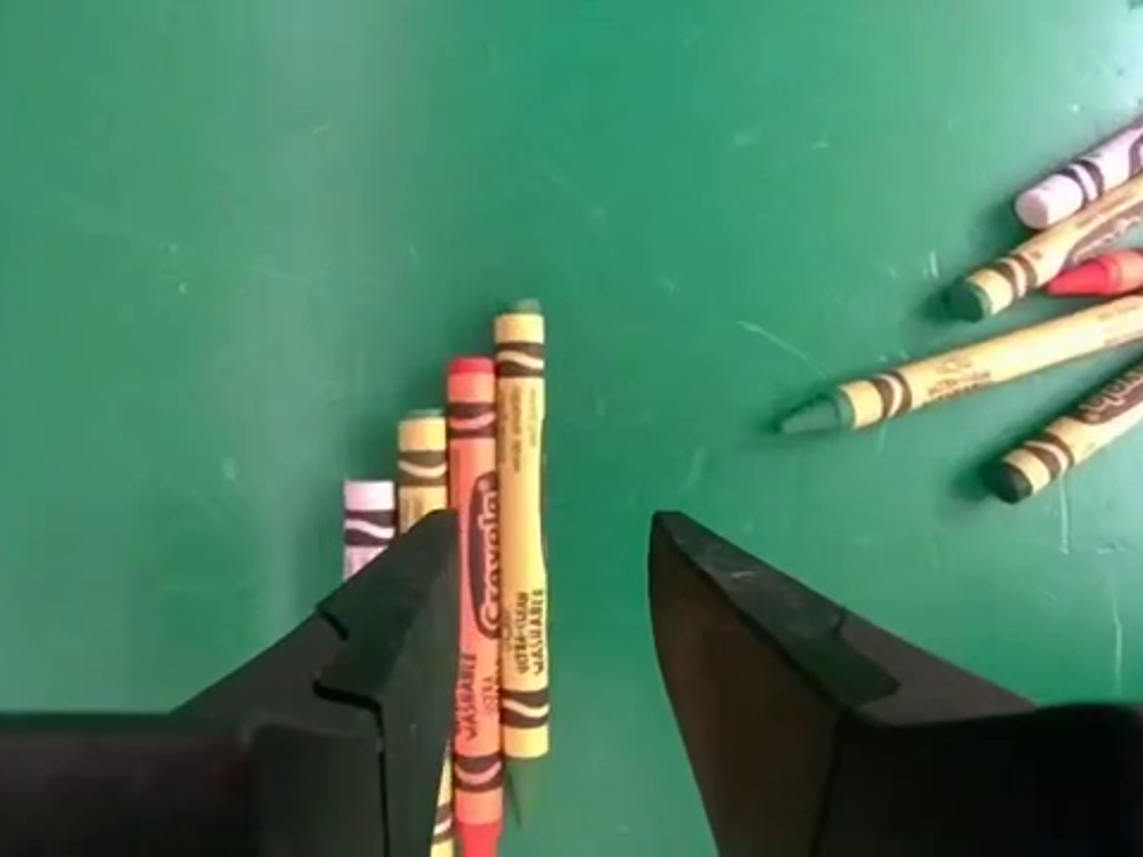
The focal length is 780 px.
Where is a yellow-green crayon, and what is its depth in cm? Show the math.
Location: (520, 322)
Edge pixels: (519, 303), (526, 812)
Size in the image = sqrt((526 - 519)^2 + (812 - 303)^2) = 509 px
True size: about 9.1 cm
Distance = focal length * true size / size in the image = 780 * 9.1 / 509 = 13.9 cm
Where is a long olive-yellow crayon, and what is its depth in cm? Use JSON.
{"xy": [1098, 329], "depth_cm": 14.9}
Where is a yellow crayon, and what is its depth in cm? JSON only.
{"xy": [1082, 236], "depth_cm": 14.9}
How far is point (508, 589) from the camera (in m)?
0.134
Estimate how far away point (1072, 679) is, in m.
0.152
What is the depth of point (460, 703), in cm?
13.2
